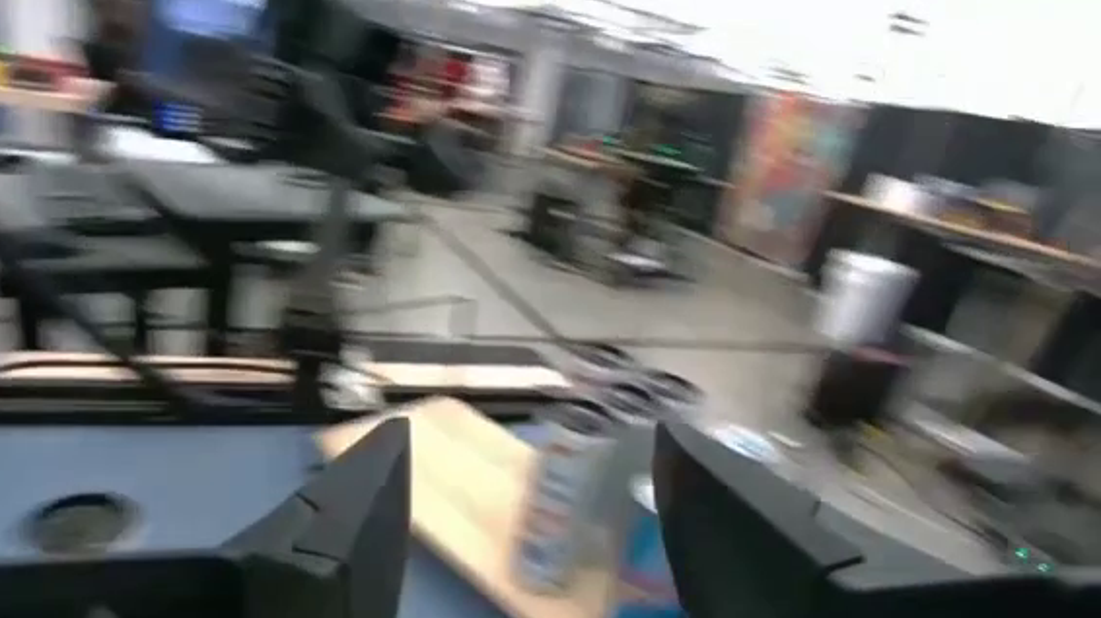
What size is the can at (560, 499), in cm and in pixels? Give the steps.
Real span ≈ 15.9 cm
Opposite edges: (540, 590), (584, 399)
Span in the image = sqrt((584 - 540)^2 + (590 - 399)^2) = 196 px
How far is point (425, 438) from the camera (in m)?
0.699
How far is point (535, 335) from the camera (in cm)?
351.0
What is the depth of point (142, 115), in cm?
150.2
